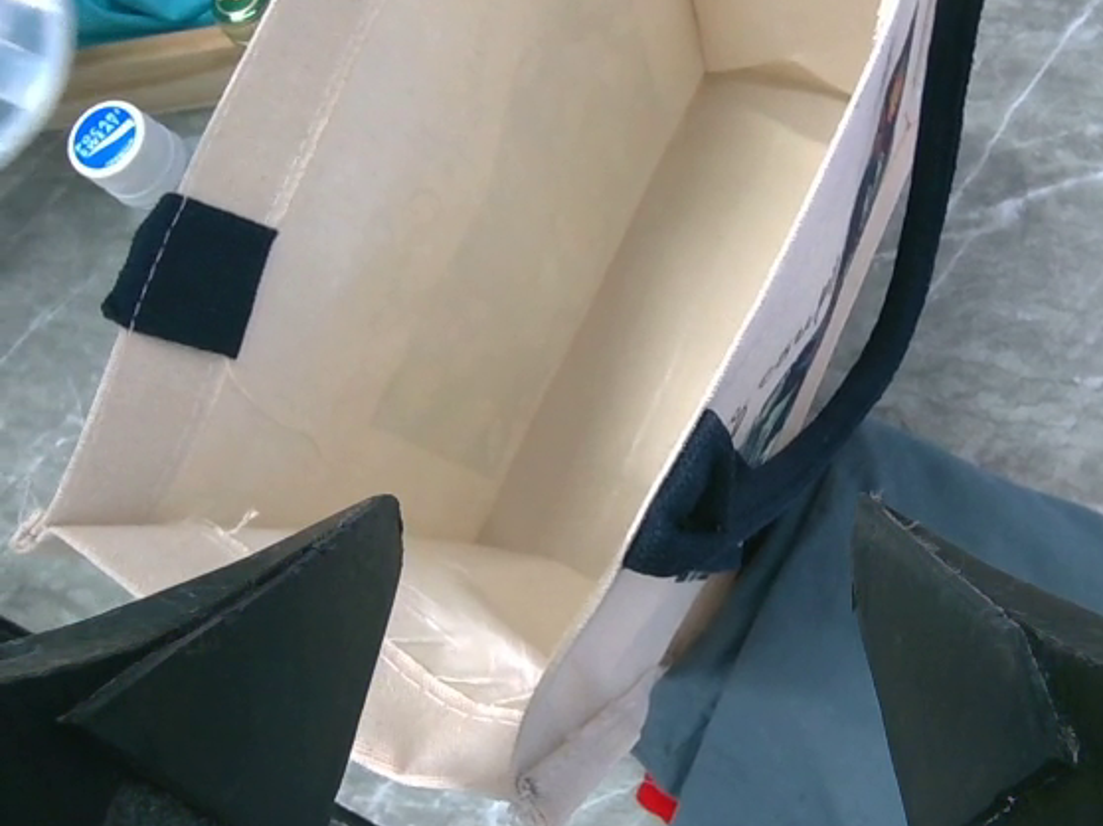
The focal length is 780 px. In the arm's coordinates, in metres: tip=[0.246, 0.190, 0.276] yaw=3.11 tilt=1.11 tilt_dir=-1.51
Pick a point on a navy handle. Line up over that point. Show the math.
Navy handle: at (714, 502)
Going straight down, the gripper lands at: (634, 524)
Offset right in the picture ~ 0.015 m
Offset up in the picture ~ 0.006 m
Picture right, in the arm's axes = (cos(yaw), sin(yaw)) = (cos(3.11), sin(3.11)) = (-1.000, 0.032)
Picture up, in the arm's axes = (-sin(yaw), cos(yaw)) = (-0.032, -1.000)
Move = offset right * picture right + offset up * picture up = 0.015 * (-1.000, 0.032) + 0.006 * (-0.032, -1.000) = (-0.015, -0.006) m
Goal = tip + move = (0.246, 0.190) + (-0.015, -0.006) = (0.231, 0.184) m
Length of the move = sqrt((-0.015)**2 + (-0.006)**2) = 0.016 m
Lined up before moving (within 0.02 m)? 0.016 < 0.02, so yes
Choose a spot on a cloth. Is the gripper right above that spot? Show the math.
Cloth: at (762, 736)
Going straight down, the gripper lands at: (634, 524)
Offset right in the picture ~ 0.015 m
Offset up in the picture ~ -0.073 m
Picture right, in the arm's axes = (cos(yaw), sin(yaw)) = (cos(3.11), sin(3.11)) = (-1.000, 0.032)
Picture up, in the arm's axes = (-sin(yaw), cos(yaw)) = (-0.032, -1.000)
Move = offset right * picture right + offset up * picture up = 0.015 * (-1.000, 0.032) + (-0.073) * (-0.032, -1.000) = (-0.013, 0.073) m
Goal = tip + move = (0.246, 0.190) + (-0.013, 0.073) = (0.233, 0.263) m
Length of the move = sqrt((-0.013)**2 + 0.073**2) = 0.074 m
Lined up (within 0.02 m)? 0.074 >= 0.02, so no
